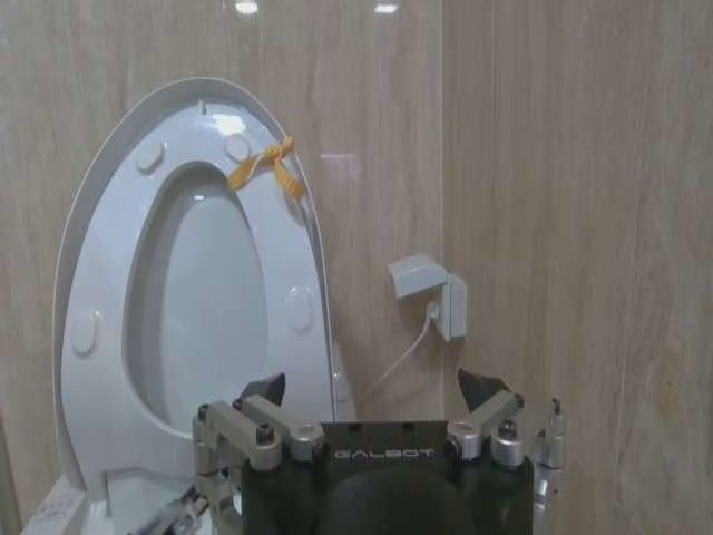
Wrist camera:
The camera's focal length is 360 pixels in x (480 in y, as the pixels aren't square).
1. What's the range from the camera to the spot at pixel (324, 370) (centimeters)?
50.0
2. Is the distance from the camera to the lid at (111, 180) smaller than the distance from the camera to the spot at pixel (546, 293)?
no
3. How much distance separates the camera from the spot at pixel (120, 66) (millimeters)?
762
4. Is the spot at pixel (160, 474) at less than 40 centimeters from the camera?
no
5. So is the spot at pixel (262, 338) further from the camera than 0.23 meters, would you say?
yes
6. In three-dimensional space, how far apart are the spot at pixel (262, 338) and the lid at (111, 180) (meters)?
0.288
